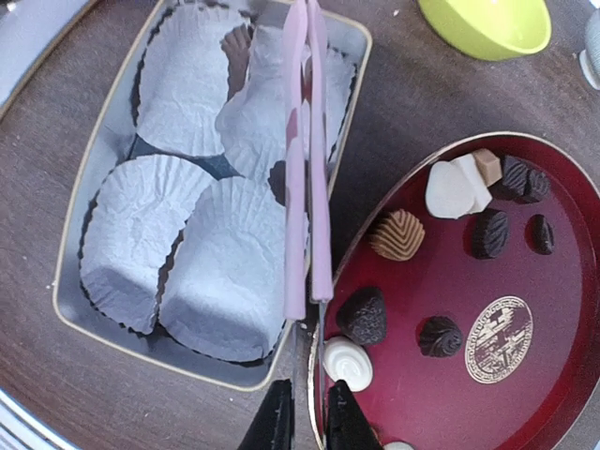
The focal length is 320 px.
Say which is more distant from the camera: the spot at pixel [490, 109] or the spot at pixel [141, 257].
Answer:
spot at pixel [490, 109]
